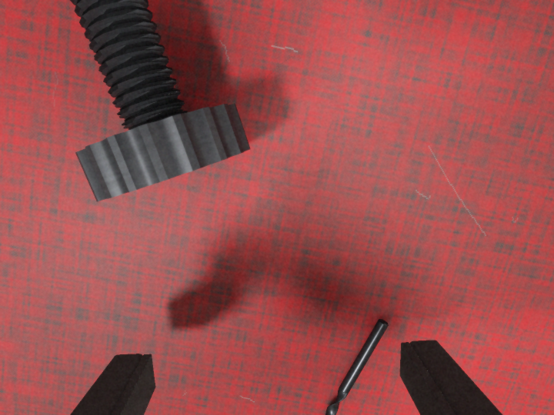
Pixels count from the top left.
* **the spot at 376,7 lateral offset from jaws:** right by 2.8 centimeters
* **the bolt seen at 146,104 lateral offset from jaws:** left by 2.9 centimeters
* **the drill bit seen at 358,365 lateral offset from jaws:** right by 2.7 centimeters
